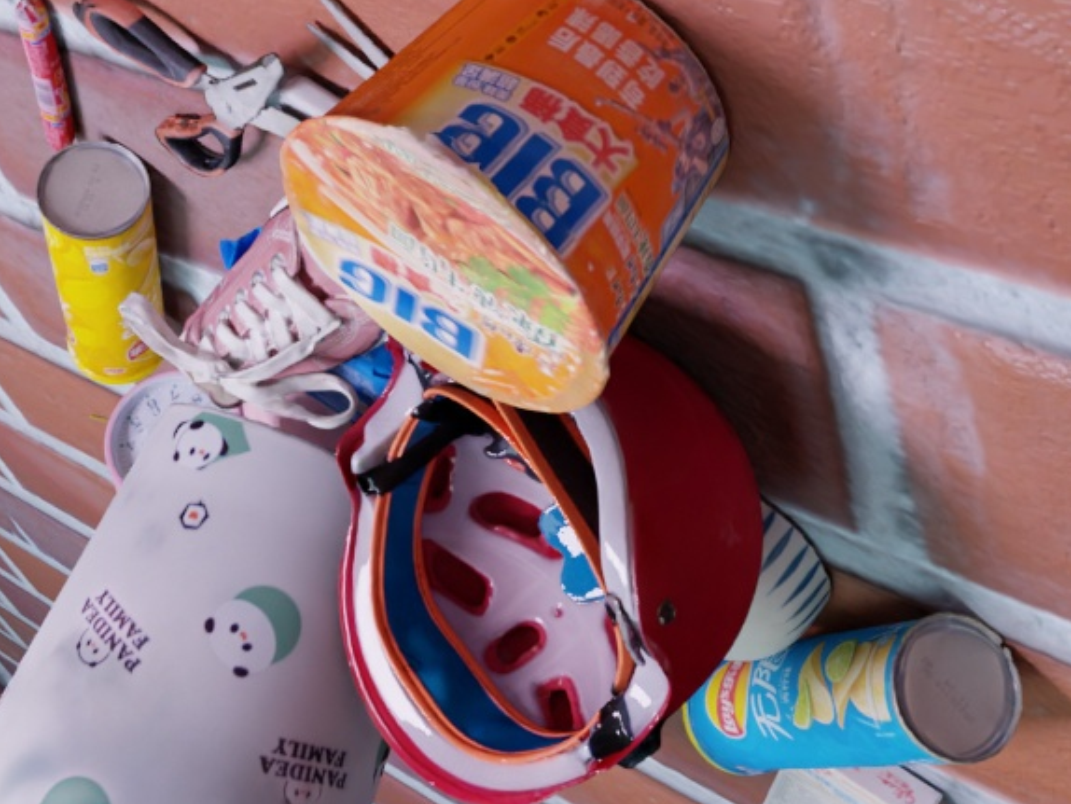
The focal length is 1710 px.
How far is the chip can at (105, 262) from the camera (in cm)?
111.4
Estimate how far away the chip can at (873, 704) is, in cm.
88.1
